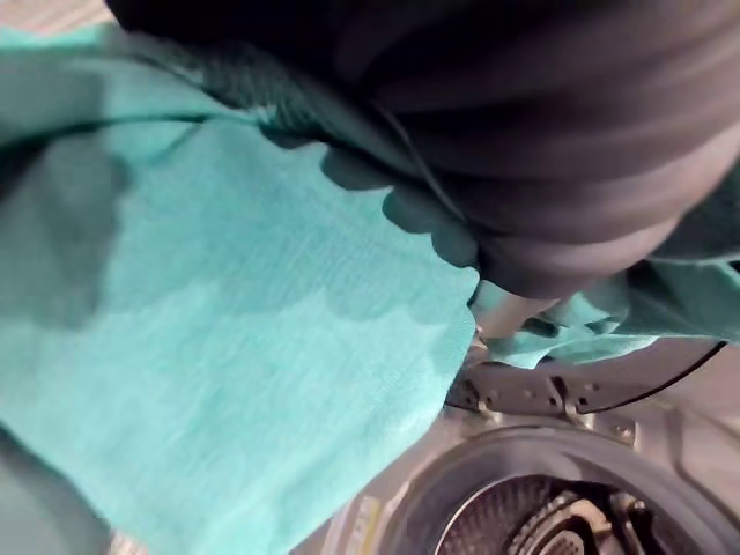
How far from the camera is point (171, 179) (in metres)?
0.08

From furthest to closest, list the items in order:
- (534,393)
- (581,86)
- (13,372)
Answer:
(534,393), (13,372), (581,86)

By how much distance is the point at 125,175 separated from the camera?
0.08 m

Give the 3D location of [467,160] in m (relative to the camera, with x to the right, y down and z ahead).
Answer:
(0.017, -0.025, 0.067)

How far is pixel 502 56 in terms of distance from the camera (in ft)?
0.18

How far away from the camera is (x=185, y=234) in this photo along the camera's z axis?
0.09 metres

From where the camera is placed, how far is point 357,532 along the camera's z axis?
454 millimetres

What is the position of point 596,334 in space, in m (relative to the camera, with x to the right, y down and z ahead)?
(0.092, 0.020, 0.148)

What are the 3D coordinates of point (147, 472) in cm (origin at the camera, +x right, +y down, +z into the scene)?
(-5.7, 4.5, 8.6)

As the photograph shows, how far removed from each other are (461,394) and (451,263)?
1.214 feet

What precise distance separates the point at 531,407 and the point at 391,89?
0.38 m

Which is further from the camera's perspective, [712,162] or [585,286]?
[585,286]

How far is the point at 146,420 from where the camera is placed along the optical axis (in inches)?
3.31

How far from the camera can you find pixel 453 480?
42.1 cm

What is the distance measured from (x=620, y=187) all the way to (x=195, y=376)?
0.328ft

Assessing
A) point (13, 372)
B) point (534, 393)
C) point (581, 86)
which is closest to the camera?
point (581, 86)

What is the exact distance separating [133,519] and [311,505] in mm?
43

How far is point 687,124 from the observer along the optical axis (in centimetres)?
5.4

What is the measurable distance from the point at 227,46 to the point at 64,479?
4.02 inches

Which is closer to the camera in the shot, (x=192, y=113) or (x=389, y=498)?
(x=192, y=113)

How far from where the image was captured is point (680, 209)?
0.07 metres

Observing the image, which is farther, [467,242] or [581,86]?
[467,242]
